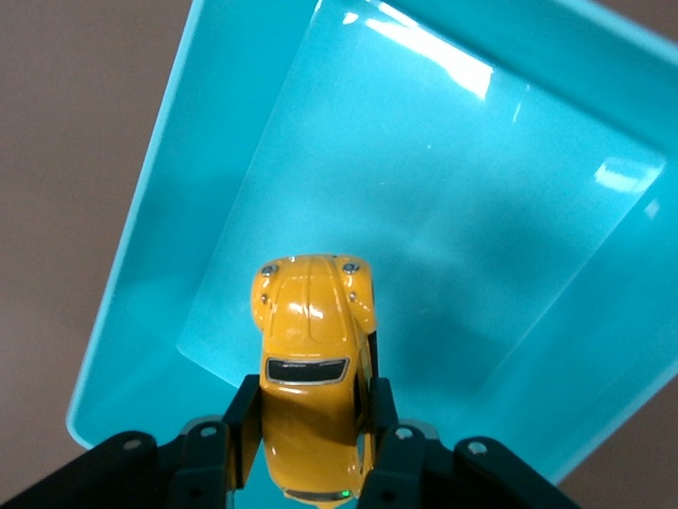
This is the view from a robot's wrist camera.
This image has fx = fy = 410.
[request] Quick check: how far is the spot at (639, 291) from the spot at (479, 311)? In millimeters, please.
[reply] Approximately 96mm
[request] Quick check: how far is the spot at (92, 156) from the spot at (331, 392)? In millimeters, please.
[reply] Approximately 275mm
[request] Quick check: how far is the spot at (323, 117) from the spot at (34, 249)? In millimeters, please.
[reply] Approximately 272mm
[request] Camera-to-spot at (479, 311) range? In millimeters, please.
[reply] Approximately 280mm
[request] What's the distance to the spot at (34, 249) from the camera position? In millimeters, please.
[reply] Approximately 343mm
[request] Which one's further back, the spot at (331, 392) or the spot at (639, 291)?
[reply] The spot at (639, 291)
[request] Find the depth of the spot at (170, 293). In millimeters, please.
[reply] Approximately 288mm
